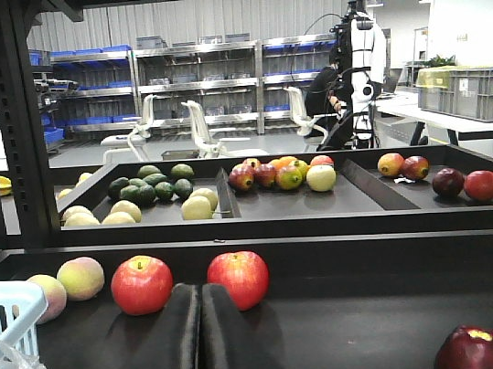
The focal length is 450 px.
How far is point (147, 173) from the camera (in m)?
1.547
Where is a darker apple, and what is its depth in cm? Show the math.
Position in the image: (447, 182)
Edge pixels: (448, 168), (448, 196)
Size in the image = 196 - 168 = 28 px
Real size ≈ 7.4 cm
Depth = focal length * real size / size in the image = 450 * 7.4 / 28 = 118.9 cm
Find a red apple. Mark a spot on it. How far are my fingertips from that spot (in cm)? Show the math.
Where the fingertips would meet: at (198, 318), depth ≈ 12.0 cm
Red apple: at (241, 271), depth ≈ 69.4 cm
Ahead = object depth - fingertip depth = 69.4 - 12.0 = 57.4 cm
Right of the fingertips ≈ 6.8 cm
Down from the fingertips ≈ 7.1 cm
Straight-line distance = sqrt(ahead^2 + right^2 + down^2) = sqrt(57.4^2 + 6.8^2 + 7.1^2) = 58.2 cm
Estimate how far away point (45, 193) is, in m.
0.891
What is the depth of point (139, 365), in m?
0.078
